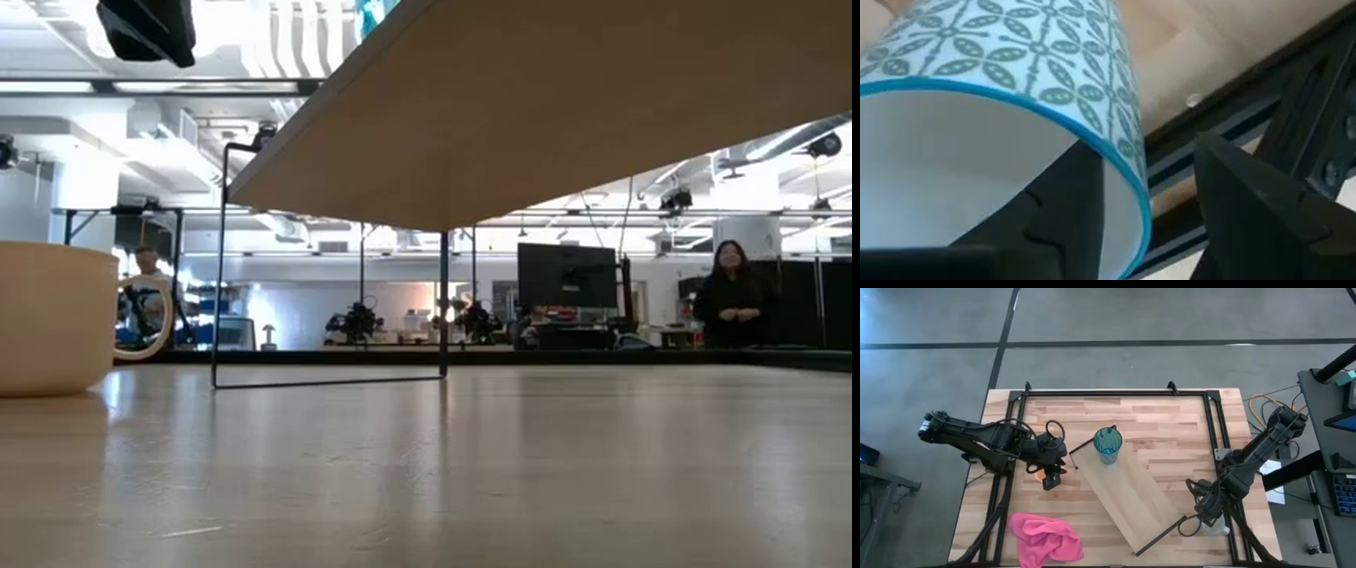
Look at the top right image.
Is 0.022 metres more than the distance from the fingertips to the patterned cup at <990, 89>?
No

